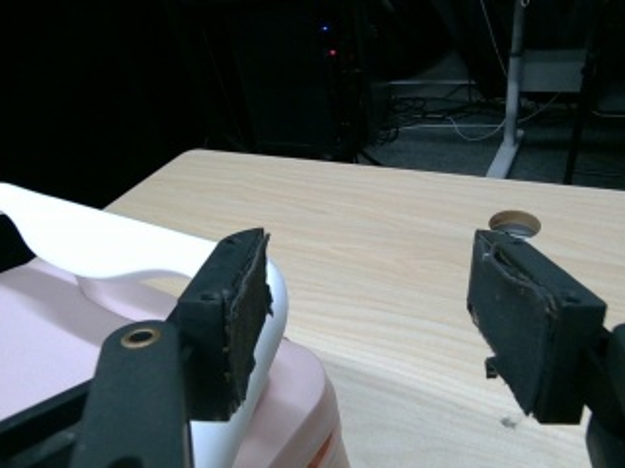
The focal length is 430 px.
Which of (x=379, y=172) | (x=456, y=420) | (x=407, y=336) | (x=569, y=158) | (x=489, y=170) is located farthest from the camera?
(x=489, y=170)

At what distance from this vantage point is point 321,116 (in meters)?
1.699

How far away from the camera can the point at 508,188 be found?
0.474 m

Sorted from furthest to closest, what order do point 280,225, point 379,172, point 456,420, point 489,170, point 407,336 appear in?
point 489,170 > point 379,172 > point 280,225 > point 407,336 > point 456,420

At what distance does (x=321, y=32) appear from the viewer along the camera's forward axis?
1.506 m

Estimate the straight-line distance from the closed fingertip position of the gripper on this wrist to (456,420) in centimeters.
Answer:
22.5

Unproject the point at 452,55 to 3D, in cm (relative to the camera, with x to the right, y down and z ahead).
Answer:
(68.0, -87.0, 202.8)

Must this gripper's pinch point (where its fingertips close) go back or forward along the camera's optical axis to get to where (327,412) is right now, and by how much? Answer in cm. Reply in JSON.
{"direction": "forward", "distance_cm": 6.5}

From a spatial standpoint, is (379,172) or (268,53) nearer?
(379,172)

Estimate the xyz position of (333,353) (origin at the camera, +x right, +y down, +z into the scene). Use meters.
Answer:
(0.017, 0.099, 0.348)

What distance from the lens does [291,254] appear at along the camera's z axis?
0.460 meters

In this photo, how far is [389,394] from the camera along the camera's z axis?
30.9 centimetres

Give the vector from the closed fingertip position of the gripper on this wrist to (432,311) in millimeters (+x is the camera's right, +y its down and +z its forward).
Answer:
(90, 58, 249)

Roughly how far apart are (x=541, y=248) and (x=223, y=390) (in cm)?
39.1

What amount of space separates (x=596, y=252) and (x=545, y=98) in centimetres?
161.5

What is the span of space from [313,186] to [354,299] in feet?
0.707

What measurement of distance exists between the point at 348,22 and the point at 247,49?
0.397 m

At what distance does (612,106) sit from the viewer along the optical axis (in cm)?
100.2

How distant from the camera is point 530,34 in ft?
4.755

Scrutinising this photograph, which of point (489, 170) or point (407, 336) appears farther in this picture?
point (489, 170)

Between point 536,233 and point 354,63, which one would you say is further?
point 354,63

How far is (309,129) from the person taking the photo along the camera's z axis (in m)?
1.752

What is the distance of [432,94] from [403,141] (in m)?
0.488

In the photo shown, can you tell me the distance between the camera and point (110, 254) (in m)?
0.197

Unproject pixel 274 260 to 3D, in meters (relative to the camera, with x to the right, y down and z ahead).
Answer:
(-0.040, 0.028, 0.457)

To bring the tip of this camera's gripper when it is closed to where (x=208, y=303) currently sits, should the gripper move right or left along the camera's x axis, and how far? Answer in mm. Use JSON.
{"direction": "left", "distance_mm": 31}

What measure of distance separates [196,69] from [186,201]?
97.5cm
